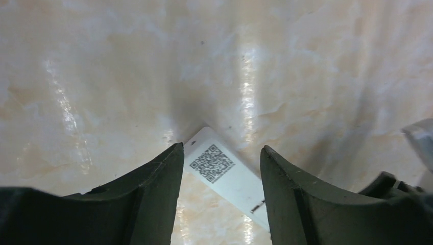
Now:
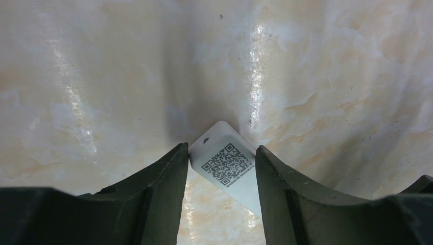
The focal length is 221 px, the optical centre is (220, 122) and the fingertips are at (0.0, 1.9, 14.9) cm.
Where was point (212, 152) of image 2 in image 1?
[198, 152]
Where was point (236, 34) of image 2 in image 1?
[215, 56]
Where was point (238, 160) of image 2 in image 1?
[220, 159]
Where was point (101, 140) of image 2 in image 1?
[104, 144]
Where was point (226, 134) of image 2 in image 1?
[211, 137]
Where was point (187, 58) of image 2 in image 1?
[175, 76]
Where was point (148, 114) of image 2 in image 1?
[144, 121]
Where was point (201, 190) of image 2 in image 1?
[191, 188]
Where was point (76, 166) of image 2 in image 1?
[82, 167]
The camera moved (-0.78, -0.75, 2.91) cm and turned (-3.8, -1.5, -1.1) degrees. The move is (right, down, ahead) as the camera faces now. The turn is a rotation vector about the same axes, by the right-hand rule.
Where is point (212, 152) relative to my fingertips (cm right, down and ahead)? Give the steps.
In image 1: (198, 152)
Lens distortion: small, but the point shifts too little to triangulate reliably
Estimated depth ≈ 14.0 cm
Right of the camera = (x − centre x) × depth ÷ focal length = (212 − 220) × 14.0 ÷ 221 = -0.5 cm
Down from the camera = (y − centre y) × depth ÷ focal length = (152 − 122) × 14.0 ÷ 221 = 1.9 cm
From the fingertips = (right, down, depth) − fingertips = (-0.5, 1.9, 14.0) − (0.0, 1.9, 14.9) = (-0.5, 0.0, -0.9) cm
Would closing now pinch that exact spot? yes
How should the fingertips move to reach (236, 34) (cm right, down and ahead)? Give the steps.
In image 1: (215, 56)
Lens distortion: small
With the camera's turn undone = (215, 56) rotated by (3.8, 1.5, 1.1) degrees = (222, 40)
Disparity in x = 222 − 236 = -14 px
Pixels from centre = 222 − 220 = 2 px
Depth = (focal length × move right − pixels from centre × move ahead) ÷ disparity = (221 × (-0.78) − 2 × 2.91) ÷ (-14) = (-172.38 − 5.82) ÷ (-14) = -178.2 ÷ (-14) = 12.7 cm
Right of the camera = (x − centre x) × depth ÷ focal length = (236 − 220) × 12.7 ÷ 221 = 0.9 cm
Down from the camera = (y − centre y) × depth ÷ focal length = (34 − 122) × 12.7 ÷ 221 = -5.1 cm
From the fingertips = (right, down, depth) − fingertips = (0.9, -5.1, 12.7) − (0.0, 1.9, 14.9) = (0.9, -7.0, -2.2) cm
Would closing now pinch that exact spot? no
